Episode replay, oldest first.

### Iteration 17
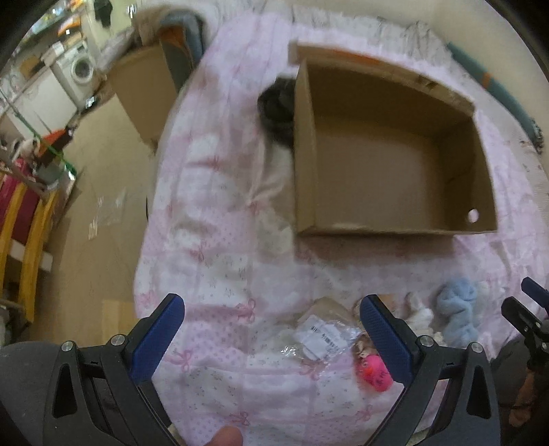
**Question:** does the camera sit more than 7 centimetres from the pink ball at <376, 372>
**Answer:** Yes

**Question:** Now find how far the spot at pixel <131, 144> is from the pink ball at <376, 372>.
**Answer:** 143.5 centimetres


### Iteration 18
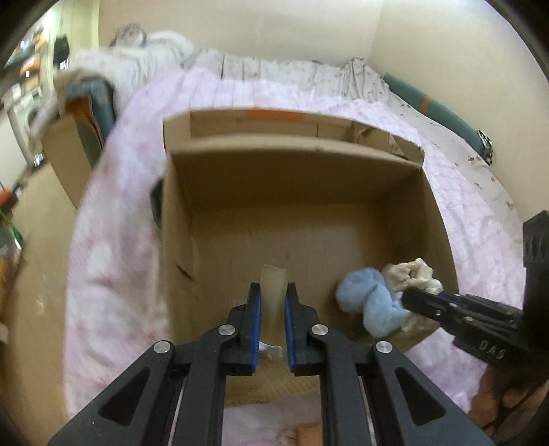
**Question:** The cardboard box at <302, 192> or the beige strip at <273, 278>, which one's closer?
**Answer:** The beige strip

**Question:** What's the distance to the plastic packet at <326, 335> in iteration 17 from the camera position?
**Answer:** 18.1 centimetres

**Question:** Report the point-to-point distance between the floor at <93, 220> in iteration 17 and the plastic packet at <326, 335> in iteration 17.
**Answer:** 119.2 centimetres

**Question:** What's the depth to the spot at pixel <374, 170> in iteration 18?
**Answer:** 21.1 centimetres

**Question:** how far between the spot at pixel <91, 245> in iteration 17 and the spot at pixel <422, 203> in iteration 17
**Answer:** 125.1 centimetres

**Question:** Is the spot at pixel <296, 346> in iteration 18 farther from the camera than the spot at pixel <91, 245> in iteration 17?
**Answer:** No

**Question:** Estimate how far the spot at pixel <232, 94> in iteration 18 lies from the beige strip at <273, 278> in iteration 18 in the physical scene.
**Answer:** 69.8 centimetres

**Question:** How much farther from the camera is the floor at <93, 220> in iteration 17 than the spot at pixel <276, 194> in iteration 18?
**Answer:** 57.9 centimetres

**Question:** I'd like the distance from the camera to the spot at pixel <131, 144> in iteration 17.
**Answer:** 99.0 centimetres

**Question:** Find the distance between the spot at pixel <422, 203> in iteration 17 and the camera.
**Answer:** 26.1 centimetres

